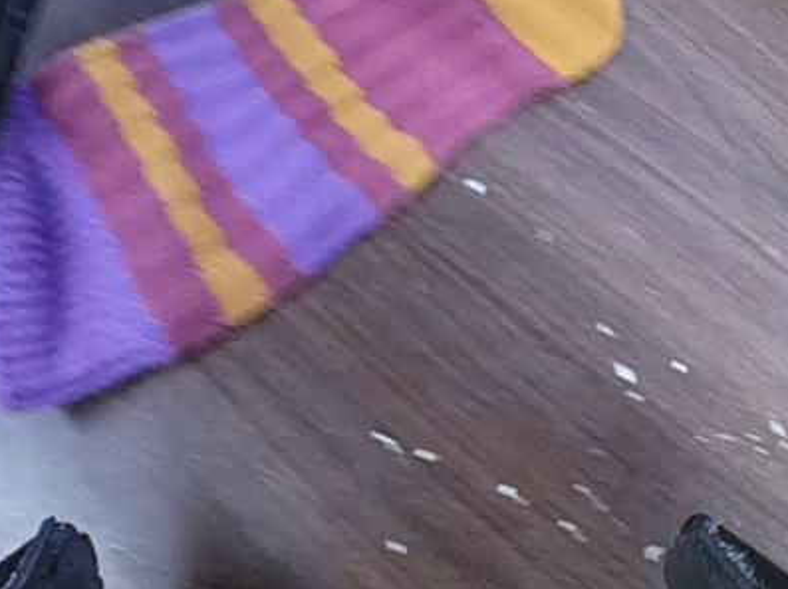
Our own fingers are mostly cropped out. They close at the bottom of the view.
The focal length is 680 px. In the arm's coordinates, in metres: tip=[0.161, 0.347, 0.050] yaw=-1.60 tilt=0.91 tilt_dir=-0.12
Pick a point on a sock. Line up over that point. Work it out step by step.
Sock: at (193, 163)
Going straight down, the gripper lands at: (356, 563)
Error right in the picture ≈ -0.040 m
Error up in the picture ≈ 0.090 m
Picture right, in the arm's axes = (cos(yaw), sin(yaw)) = (cos(-1.60), sin(-1.60)) = (-0.029, -1.000)
Picture up, in the arm's axes = (-sin(yaw), cos(yaw)) = (1.000, -0.029)
Move = error right · picture right + error up · picture up = -0.040 · (-0.029, -1.000) + 0.090 · (1.000, -0.029) = (0.091, 0.037) m
New position = tip + move = (0.161, 0.347) + (0.091, 0.037) = (0.252, 0.384) m
Length of the move = √(0.091² + 0.037²) = 0.098 m
Lined up to begin with (within 0.02 m)? 0.098 ≥ 0.02, so no
